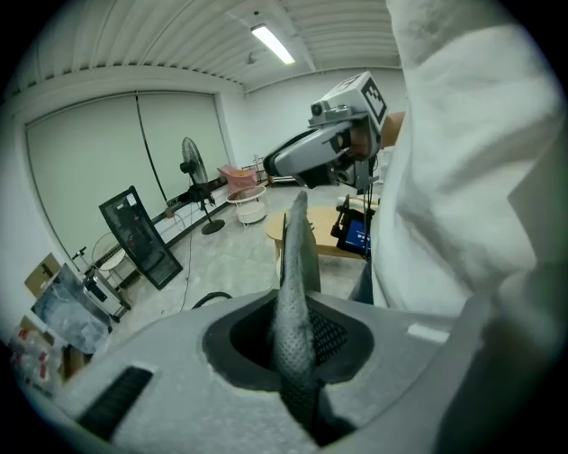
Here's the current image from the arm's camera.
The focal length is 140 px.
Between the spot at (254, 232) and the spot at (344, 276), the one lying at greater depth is the spot at (254, 232).
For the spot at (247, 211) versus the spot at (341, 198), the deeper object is the spot at (247, 211).
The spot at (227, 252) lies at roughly 1.59 meters from the camera.
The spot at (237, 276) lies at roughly 1.25 meters from the camera.
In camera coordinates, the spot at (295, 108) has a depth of 2.68 meters.
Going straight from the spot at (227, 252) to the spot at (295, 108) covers 3.56 meters.
